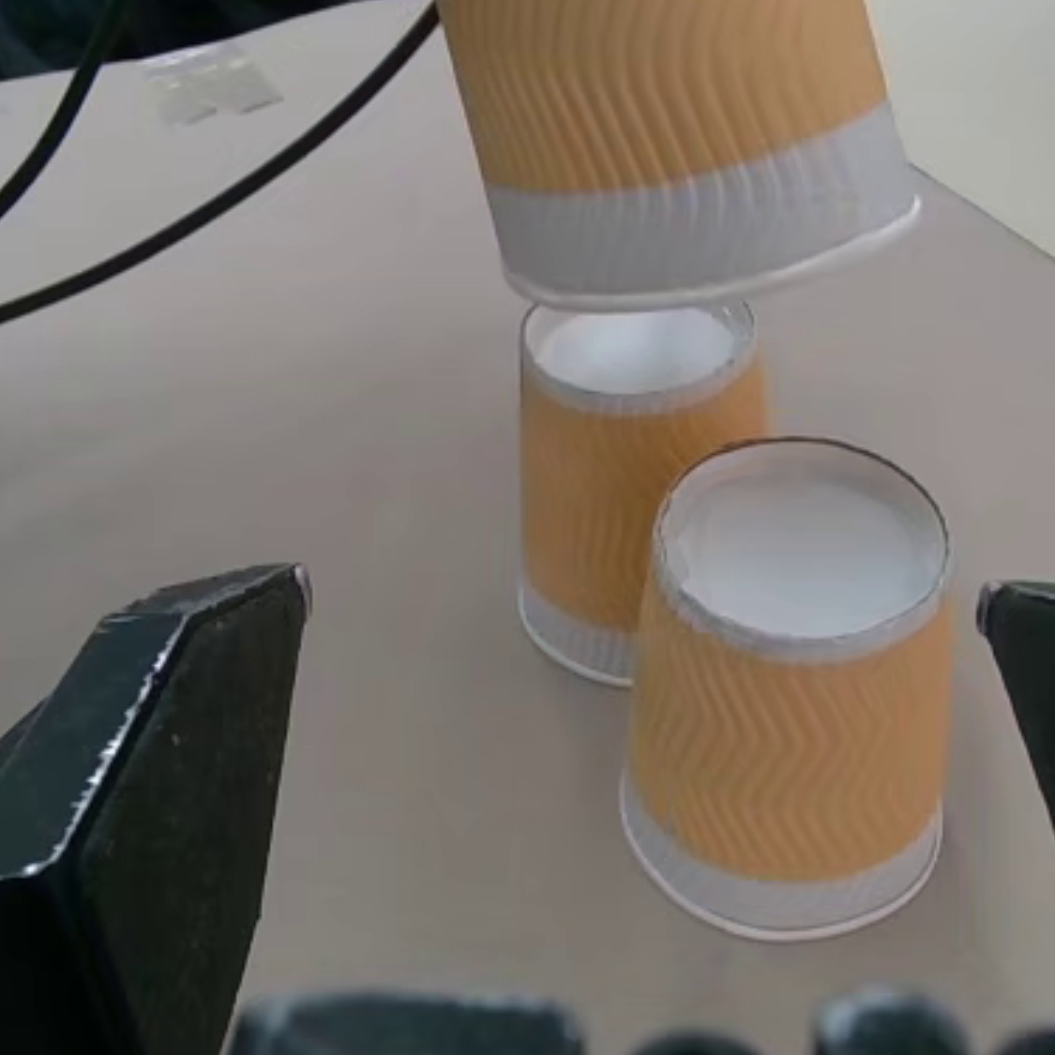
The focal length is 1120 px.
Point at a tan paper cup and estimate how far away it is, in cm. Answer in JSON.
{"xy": [791, 699], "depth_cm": 18.2}
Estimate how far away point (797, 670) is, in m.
0.178
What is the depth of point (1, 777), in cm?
6.3
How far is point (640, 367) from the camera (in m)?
0.236
